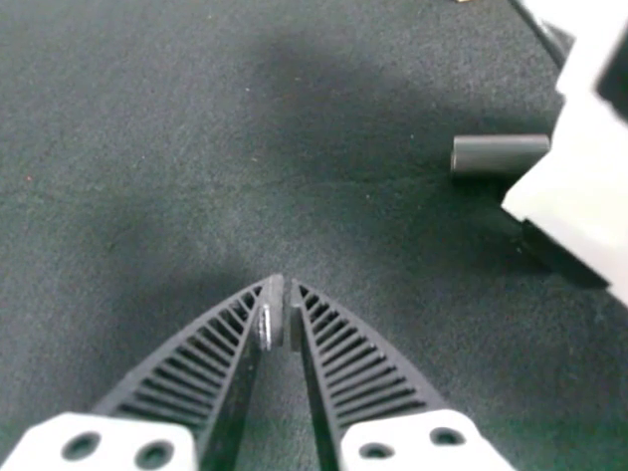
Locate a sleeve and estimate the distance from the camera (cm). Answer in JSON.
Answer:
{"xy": [498, 153], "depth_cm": 17.1}

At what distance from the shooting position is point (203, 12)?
0.261 m

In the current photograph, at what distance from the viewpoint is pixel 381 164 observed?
19.6 centimetres

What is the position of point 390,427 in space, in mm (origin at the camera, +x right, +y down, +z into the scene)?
(13, 34, 79)

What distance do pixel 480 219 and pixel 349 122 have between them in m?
0.074

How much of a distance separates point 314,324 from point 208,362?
2.8 cm

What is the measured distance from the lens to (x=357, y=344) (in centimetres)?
10.5

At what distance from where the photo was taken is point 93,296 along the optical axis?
202 mm

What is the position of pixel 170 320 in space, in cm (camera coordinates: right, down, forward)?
(-6.0, 3.6, 19.0)

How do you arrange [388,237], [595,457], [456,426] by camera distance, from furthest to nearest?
[388,237] > [595,457] > [456,426]

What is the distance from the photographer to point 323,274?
0.182 m

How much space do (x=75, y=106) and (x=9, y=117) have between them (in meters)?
0.044

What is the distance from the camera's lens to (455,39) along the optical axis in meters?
0.213

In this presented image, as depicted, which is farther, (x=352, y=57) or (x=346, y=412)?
(x=352, y=57)

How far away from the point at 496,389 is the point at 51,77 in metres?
0.286

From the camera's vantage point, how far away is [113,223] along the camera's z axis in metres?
0.216

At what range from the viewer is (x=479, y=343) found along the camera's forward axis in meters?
0.159

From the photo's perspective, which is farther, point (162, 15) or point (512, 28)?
point (162, 15)
